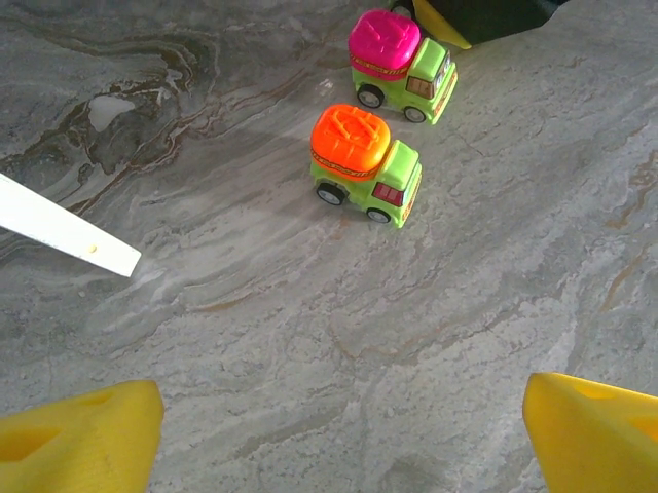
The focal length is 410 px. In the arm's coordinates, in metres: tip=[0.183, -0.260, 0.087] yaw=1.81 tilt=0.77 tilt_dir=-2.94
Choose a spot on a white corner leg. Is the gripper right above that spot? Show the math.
White corner leg: at (28, 215)
Where the gripper would land: (332, 392)
Gap right in the image ≈ -0.085 m
Gap up in the image ≈ 0.047 m
Image right, in the arm's axes = (cos(yaw), sin(yaw)) = (cos(1.81), sin(1.81)) = (-0.237, 0.972)
Image up, in the arm's axes = (-sin(yaw), cos(yaw)) = (-0.972, -0.237)
Move = gap right * image right + gap up * image up = -0.085 * (-0.237, 0.972) + 0.047 * (-0.972, -0.237) = (-0.026, -0.094) m
Target = tip + move = (0.183, -0.260) + (-0.026, -0.094) = (0.157, -0.354) m
Length of the move = sqrt((-0.026)^2 + (-0.094)^2) = 0.098 m
Lined up (within 0.02 m)? 0.098 >= 0.02, so no
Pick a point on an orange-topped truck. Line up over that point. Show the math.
Orange-topped truck: at (366, 168)
Where the gripper would land: (332, 392)
Gap right in the image ≈ 0.011 m
Gap up in the image ≈ 0.081 m
Image right, in the arm's axes = (cos(yaw), sin(yaw)) = (cos(1.81), sin(1.81)) = (-0.237, 0.972)
Image up, in the arm's axes = (-sin(yaw), cos(yaw)) = (-0.972, -0.237)
Move = gap right * image right + gap up * image up = 0.011 * (-0.237, 0.972) + 0.081 * (-0.972, -0.237) = (-0.081, -0.009) m
Target = tip + move = (0.183, -0.260) + (-0.081, -0.009) = (0.102, -0.269) m
Length of the move = sqrt((-0.081)^2 + (-0.009)^2) = 0.081 m
Already lined up (within 0.02 m)? 0.081 >= 0.02, so no
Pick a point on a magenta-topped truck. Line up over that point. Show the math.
Magenta-topped truck: at (403, 69)
Where the gripper would land: (332, 392)
Gap right in the image ≈ 0.030 m
Gap up in the image ≈ 0.131 m
Image right, in the arm's axes = (cos(yaw), sin(yaw)) = (cos(1.81), sin(1.81)) = (-0.237, 0.972)
Image up, in the arm's axes = (-sin(yaw), cos(yaw)) = (-0.972, -0.237)
Move = gap right * image right + gap up * image up = 0.030 * (-0.237, 0.972) + 0.131 * (-0.972, -0.237) = (-0.134, -0.002) m
Target = tip + move = (0.183, -0.260) + (-0.134, -0.002) = (0.049, -0.262) m
Length of the move = sqrt((-0.134)^2 + (-0.002)^2) = 0.134 m
Already lined up (within 0.02 m)? 0.134 >= 0.02, so no
